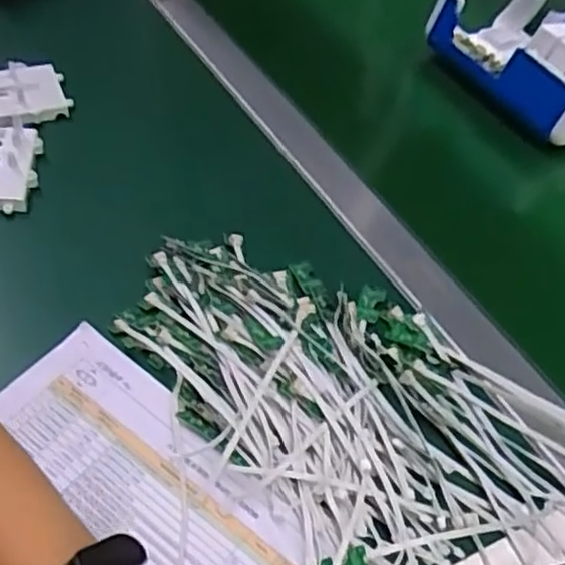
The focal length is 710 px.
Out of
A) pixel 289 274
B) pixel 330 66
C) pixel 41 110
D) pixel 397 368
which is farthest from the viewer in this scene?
pixel 330 66

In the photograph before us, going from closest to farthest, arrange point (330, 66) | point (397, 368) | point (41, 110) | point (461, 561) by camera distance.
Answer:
point (461, 561) < point (397, 368) < point (41, 110) < point (330, 66)

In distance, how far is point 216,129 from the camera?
2.124 feet

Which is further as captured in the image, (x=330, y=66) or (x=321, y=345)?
(x=330, y=66)

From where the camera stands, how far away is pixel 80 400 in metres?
0.433

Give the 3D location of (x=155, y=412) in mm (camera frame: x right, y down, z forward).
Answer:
(-79, 81, 435)

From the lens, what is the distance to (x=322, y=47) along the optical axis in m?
1.197

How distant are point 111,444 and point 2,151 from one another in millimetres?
258

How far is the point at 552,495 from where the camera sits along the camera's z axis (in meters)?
0.442

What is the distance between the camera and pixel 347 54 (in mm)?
1159

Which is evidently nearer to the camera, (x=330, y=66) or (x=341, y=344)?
(x=341, y=344)

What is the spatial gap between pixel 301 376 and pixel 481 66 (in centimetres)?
41.0

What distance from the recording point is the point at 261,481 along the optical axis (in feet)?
1.324

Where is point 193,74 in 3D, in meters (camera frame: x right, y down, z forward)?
(-0.085, -0.188, 0.686)

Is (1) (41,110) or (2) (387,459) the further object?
(1) (41,110)

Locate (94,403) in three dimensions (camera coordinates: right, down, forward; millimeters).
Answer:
(-118, 76, 433)

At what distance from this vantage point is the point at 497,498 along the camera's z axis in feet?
1.432

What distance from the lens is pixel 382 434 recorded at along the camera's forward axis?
44.0 centimetres

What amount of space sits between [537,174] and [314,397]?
39.0 cm

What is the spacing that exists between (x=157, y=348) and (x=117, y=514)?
0.112 m

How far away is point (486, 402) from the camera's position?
1.569 feet

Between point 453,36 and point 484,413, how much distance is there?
0.395m

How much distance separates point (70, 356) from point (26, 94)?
0.249 meters
